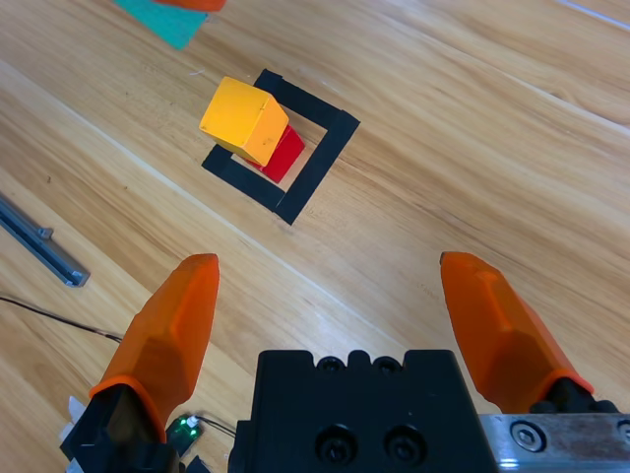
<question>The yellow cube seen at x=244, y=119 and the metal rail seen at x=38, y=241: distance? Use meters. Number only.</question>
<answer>0.251</answer>
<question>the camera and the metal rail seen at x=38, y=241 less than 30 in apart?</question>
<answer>Yes</answer>
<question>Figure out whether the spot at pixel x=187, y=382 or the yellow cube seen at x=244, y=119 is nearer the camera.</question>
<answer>spot at pixel x=187, y=382</answer>
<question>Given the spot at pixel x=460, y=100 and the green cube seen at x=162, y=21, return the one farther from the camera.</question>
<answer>green cube seen at x=162, y=21</answer>
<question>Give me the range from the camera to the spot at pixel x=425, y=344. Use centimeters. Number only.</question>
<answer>28.6</answer>
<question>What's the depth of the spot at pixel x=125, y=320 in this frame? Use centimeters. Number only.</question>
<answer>34.5</answer>
